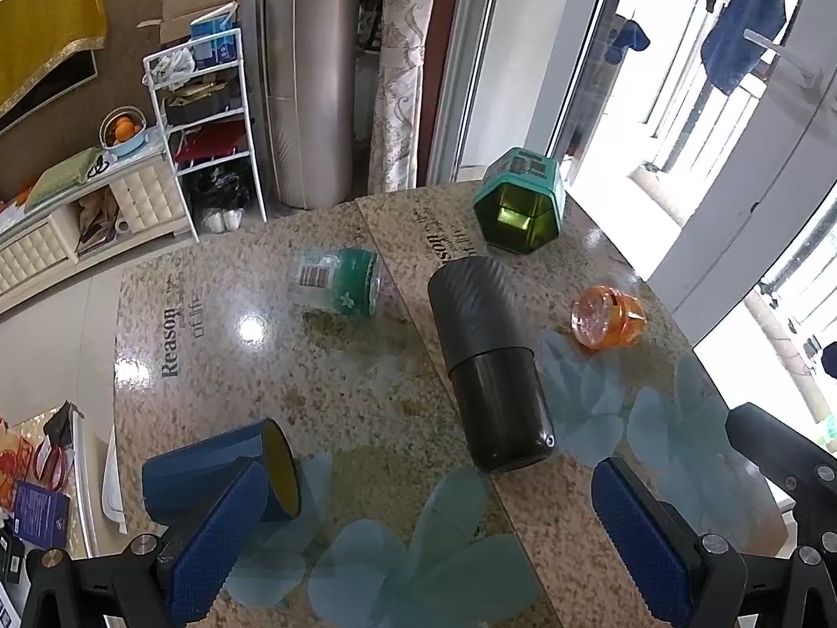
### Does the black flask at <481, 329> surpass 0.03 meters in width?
yes

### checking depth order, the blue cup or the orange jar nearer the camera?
It's the blue cup.

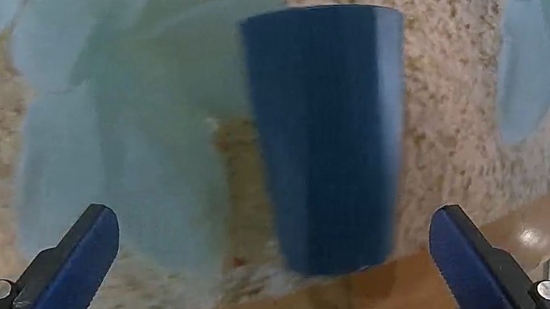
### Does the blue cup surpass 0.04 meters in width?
yes

